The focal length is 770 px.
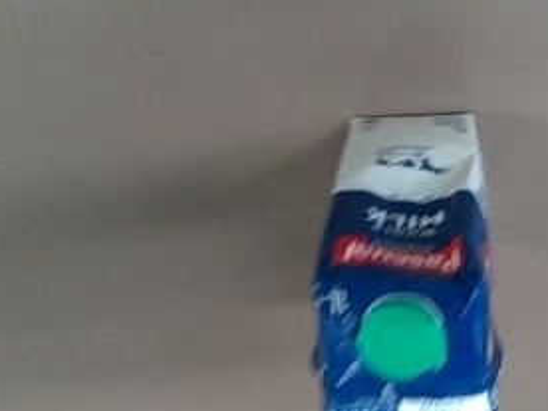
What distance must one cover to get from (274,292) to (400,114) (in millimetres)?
152

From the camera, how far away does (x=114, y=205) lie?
52.5 centimetres

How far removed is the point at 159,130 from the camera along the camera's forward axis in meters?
0.499

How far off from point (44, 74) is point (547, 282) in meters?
0.344

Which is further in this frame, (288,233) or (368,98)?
(288,233)

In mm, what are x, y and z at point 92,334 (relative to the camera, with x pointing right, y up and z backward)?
(-126, -92, -569)

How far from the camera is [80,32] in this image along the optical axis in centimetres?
48.2

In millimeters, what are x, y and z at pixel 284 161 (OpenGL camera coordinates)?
(8, 27, -493)

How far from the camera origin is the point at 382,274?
12.12 inches

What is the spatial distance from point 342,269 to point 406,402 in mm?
60

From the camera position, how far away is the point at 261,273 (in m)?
0.527

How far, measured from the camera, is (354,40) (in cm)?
45.5

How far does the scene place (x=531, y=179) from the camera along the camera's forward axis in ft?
1.536

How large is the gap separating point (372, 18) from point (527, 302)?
0.215 m

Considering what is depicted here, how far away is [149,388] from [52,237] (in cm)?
13.1

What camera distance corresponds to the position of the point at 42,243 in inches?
21.45

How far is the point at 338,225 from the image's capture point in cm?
34.4

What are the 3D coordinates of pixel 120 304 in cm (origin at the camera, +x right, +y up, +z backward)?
(-10.4, -7.0, -55.5)

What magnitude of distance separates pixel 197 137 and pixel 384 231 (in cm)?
19.0
